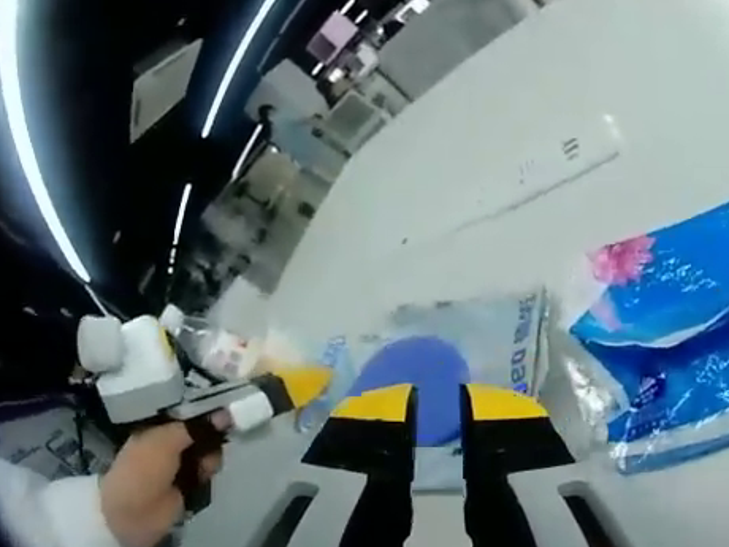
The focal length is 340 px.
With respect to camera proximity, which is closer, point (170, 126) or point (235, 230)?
point (170, 126)

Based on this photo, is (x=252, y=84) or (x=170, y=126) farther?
(x=252, y=84)

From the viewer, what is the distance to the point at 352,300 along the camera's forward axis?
39.0 cm

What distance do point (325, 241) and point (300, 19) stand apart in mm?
5212

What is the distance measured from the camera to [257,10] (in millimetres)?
3074

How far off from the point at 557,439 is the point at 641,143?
0.199 metres

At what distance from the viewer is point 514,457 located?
0.218 ft

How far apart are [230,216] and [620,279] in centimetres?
552.8

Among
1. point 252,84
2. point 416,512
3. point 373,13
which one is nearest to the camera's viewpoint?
point 416,512

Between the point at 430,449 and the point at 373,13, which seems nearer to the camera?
the point at 430,449

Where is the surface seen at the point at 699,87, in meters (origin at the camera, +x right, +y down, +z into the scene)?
(0.222, -0.122, 0.112)

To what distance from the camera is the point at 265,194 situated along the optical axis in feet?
16.756

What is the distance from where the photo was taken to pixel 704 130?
0.106 metres

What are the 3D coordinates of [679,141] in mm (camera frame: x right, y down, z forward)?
(186, -75, 122)

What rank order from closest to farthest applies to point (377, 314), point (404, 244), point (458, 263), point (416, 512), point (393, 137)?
point (416, 512) → point (458, 263) → point (377, 314) → point (404, 244) → point (393, 137)

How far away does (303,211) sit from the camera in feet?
17.049

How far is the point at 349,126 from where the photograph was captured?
2.590 m

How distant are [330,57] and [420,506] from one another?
12.128 ft

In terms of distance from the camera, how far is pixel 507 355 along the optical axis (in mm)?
157

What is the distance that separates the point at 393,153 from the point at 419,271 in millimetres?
401

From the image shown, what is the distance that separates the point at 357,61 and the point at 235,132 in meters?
2.665

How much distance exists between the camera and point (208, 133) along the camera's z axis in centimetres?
468.2

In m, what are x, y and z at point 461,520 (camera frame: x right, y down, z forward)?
(0.041, 0.131, 0.134)
